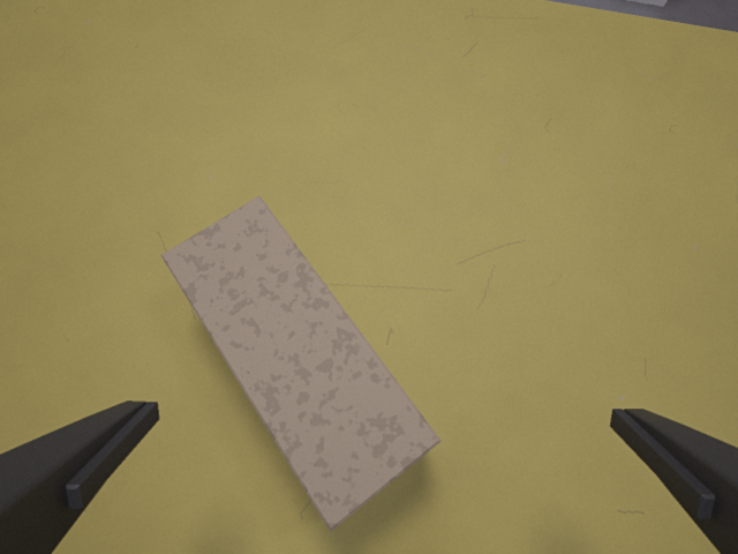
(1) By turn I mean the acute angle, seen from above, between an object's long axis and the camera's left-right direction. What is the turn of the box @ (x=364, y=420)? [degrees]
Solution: 54
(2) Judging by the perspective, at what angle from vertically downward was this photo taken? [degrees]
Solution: 20
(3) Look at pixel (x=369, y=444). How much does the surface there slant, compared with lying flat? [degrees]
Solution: 0
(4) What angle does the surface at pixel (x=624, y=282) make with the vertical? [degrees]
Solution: 90
